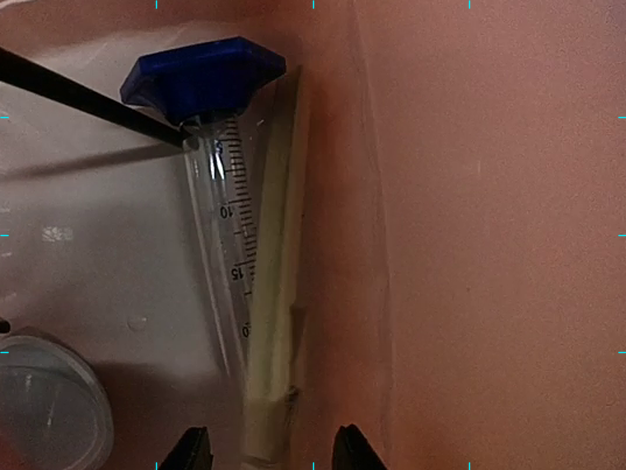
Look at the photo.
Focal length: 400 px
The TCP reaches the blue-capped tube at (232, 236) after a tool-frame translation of 1 inch to the left, 1 inch up and 2 inches forward.
